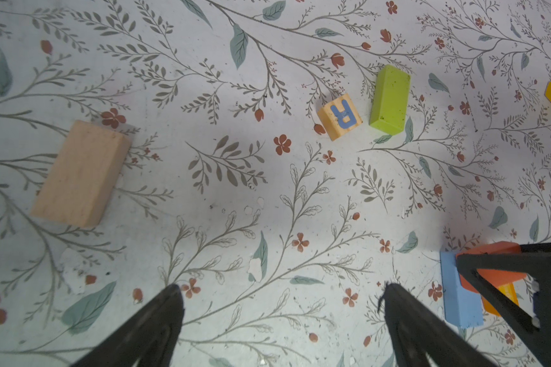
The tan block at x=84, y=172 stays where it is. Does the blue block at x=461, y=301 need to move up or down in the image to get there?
up
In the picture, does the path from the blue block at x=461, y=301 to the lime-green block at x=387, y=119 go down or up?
up
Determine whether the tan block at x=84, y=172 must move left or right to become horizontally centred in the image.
right
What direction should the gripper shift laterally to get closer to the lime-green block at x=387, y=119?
right
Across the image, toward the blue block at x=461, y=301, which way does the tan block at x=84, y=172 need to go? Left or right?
right
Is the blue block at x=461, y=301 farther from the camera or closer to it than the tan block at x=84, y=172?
farther
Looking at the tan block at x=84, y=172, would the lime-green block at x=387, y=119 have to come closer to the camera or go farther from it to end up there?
closer
